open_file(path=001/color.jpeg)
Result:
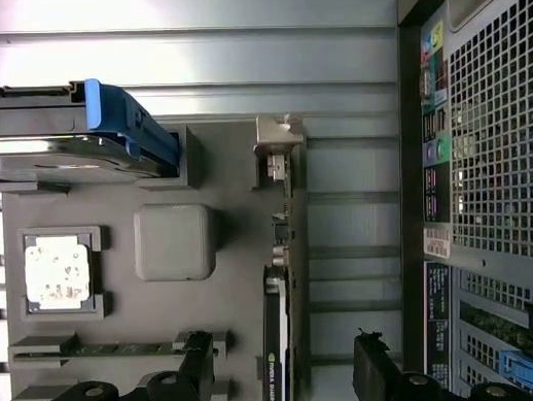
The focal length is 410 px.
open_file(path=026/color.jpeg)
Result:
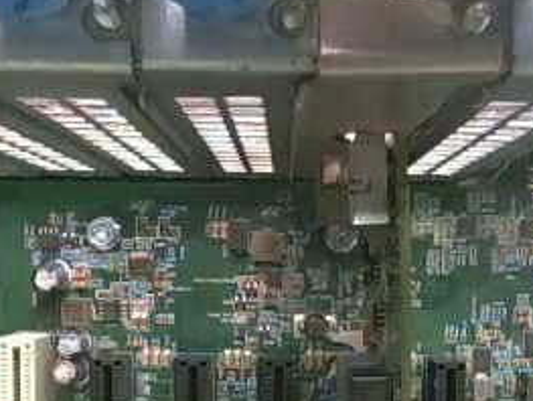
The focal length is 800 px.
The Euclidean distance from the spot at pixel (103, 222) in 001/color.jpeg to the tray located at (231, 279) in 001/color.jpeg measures 4.0 in.
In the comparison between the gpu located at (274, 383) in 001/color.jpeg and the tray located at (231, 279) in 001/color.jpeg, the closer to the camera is the gpu.
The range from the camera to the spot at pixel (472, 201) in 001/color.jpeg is 8.6 in.
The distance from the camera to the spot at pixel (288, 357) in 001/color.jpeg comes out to 8.5 in.
